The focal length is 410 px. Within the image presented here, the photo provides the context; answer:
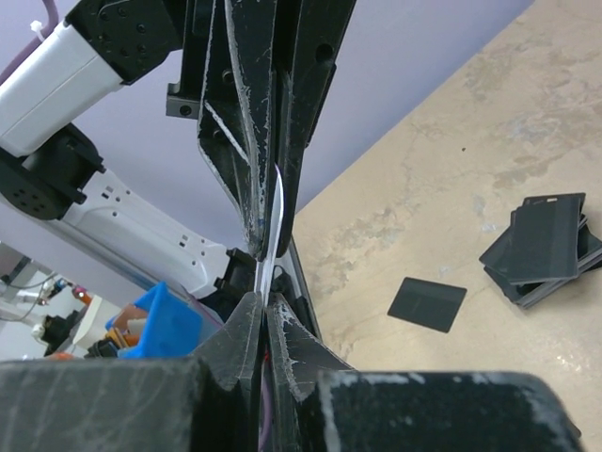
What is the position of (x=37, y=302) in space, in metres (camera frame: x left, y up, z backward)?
(1.002, -0.291, -1.465)

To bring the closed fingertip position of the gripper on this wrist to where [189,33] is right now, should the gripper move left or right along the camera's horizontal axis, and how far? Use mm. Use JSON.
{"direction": "left", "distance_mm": 38}

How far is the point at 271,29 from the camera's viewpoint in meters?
0.151

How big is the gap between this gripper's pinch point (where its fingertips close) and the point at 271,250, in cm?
2.0

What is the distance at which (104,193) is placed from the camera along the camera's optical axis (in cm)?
44.7

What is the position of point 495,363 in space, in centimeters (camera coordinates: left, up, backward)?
(-17.6, -12.5, -38.1)

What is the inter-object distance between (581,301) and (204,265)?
0.386m

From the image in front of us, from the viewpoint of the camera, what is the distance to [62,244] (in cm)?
82.8

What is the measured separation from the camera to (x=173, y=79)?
2.206 feet

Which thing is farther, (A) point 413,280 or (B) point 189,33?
(A) point 413,280

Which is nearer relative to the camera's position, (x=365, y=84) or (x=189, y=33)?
(x=189, y=33)

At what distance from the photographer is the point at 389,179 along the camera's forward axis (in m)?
0.659

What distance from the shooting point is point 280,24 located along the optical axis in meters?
0.156

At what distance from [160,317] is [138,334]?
0.276 ft

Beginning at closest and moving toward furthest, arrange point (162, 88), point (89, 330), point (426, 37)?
point (162, 88) < point (426, 37) < point (89, 330)

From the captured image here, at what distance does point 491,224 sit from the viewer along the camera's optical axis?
475 mm

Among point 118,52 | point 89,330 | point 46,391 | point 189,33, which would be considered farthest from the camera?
point 89,330

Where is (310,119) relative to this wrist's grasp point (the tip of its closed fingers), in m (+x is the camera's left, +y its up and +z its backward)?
(-0.017, 0.070, -0.014)

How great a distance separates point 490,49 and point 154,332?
722mm

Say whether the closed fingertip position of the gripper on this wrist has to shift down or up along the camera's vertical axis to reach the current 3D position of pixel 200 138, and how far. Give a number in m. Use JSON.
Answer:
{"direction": "up", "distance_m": 0.071}

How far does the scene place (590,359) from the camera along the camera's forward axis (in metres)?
0.335

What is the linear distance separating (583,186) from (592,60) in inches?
7.76

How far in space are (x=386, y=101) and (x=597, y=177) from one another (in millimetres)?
411

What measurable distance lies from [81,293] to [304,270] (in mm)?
1164

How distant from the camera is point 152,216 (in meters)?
0.480

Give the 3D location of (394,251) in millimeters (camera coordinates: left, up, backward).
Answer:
(-124, -35, -556)

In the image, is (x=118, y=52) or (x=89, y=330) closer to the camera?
(x=118, y=52)
